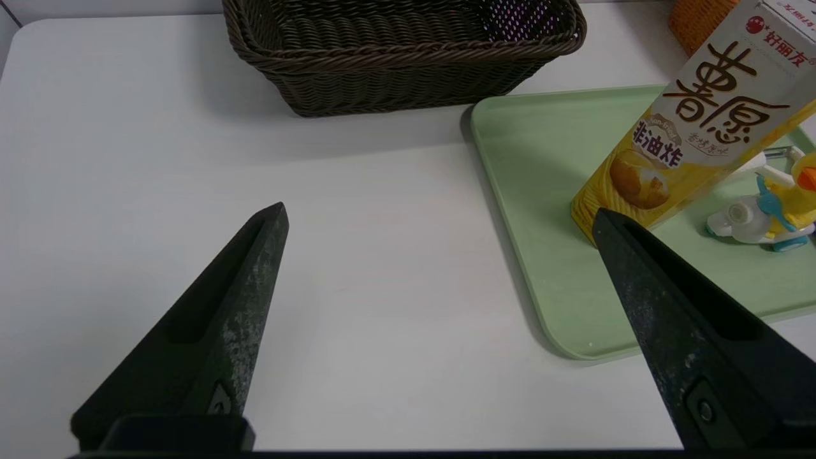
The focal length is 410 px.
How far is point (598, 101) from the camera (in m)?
0.46
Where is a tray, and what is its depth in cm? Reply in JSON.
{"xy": [545, 134], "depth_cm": 42.2}
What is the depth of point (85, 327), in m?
0.29
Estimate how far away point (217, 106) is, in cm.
39.5
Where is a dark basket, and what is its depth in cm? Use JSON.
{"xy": [355, 56], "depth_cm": 30.4}
